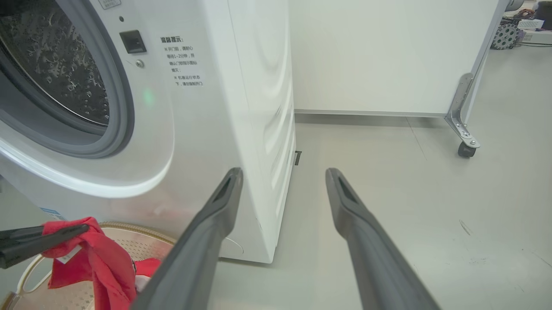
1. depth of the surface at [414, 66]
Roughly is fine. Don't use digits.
twenty-nine inches
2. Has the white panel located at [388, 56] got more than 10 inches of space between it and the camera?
yes
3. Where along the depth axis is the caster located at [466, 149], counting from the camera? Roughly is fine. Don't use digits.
twenty-eight inches
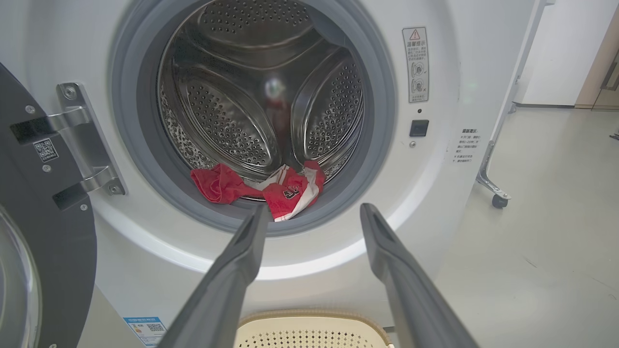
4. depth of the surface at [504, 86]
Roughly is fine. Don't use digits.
eleven inches
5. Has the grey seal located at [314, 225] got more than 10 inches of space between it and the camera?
yes
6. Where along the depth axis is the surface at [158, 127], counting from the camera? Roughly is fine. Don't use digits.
thirteen inches
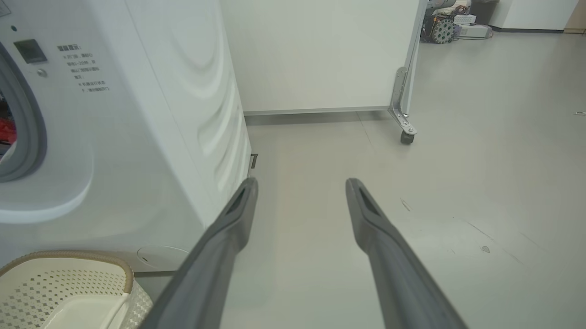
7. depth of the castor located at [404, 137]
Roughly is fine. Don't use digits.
thirty-four inches
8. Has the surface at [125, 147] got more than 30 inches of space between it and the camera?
no
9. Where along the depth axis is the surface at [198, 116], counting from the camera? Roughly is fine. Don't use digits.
sixteen inches
